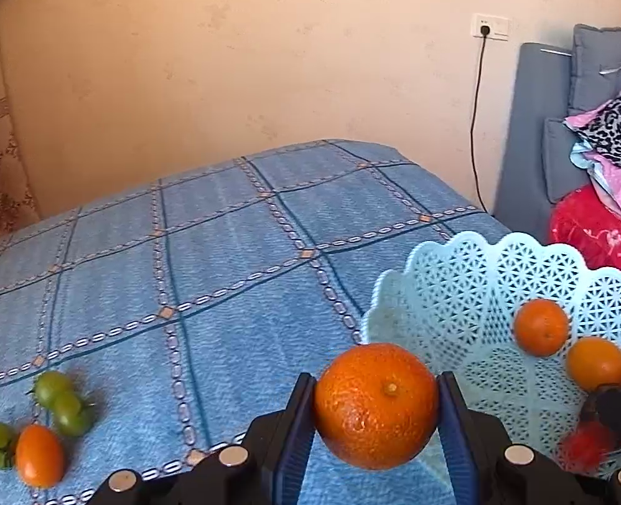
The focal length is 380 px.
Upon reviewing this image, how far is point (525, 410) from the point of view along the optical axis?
18.2cm

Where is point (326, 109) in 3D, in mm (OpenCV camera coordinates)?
(37, -441, 1127)

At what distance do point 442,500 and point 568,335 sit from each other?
15.2cm

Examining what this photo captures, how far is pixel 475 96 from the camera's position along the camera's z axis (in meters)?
1.239

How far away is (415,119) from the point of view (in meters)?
1.233

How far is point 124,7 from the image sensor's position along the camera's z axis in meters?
0.770

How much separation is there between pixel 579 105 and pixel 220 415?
1.557 metres

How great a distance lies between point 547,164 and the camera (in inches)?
47.37

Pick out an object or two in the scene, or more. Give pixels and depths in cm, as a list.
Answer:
- basket [474,273]: 24.5 cm

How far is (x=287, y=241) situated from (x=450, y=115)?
115.8cm

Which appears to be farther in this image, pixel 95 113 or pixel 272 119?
pixel 272 119

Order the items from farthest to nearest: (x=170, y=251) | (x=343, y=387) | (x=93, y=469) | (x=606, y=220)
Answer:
(x=606, y=220) > (x=170, y=251) > (x=93, y=469) > (x=343, y=387)

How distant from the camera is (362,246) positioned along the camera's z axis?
33.2 cm

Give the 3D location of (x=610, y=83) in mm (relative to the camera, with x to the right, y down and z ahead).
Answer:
(1095, -692, 1016)

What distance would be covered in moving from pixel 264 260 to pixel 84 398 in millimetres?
187

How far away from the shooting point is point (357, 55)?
1053mm

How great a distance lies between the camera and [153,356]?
25.6 cm
